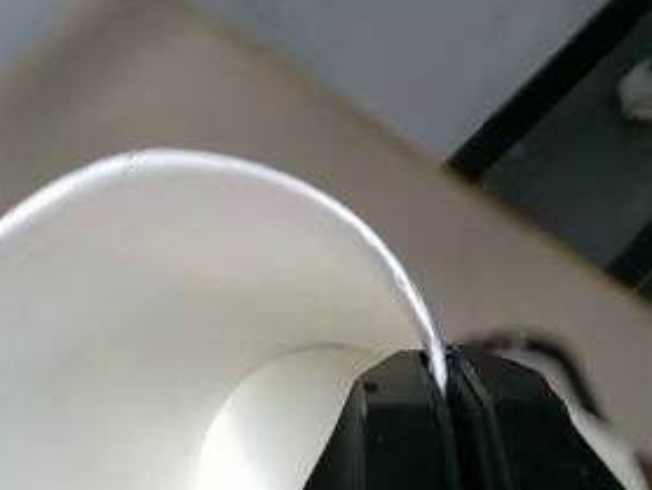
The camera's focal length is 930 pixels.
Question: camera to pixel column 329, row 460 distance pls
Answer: 2.9 inches

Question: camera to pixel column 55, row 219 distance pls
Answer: 4.0 inches

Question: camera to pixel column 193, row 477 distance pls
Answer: 6.2 inches

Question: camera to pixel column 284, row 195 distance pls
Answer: 3.8 inches

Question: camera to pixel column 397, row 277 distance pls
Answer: 3.7 inches

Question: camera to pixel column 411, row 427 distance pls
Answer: 2.9 inches

